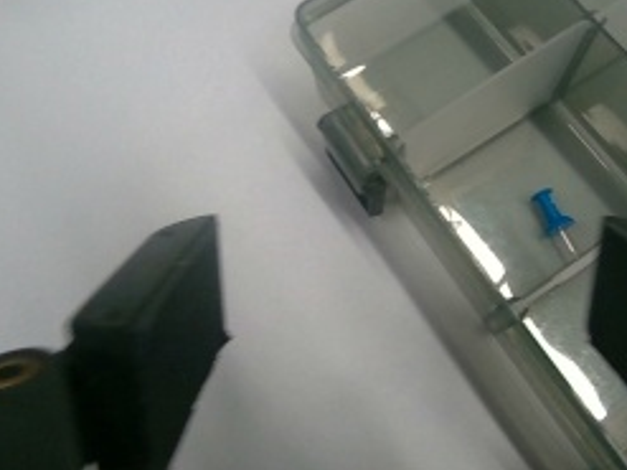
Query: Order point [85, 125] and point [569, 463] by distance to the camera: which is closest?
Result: point [569, 463]
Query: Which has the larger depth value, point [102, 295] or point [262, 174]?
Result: point [262, 174]
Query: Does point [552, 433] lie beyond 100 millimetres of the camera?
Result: yes
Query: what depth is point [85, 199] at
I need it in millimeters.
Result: Approximately 188 millimetres.
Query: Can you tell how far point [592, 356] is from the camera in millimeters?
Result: About 152 millimetres from the camera.
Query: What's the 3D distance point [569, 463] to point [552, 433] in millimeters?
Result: roughly 9 millimetres
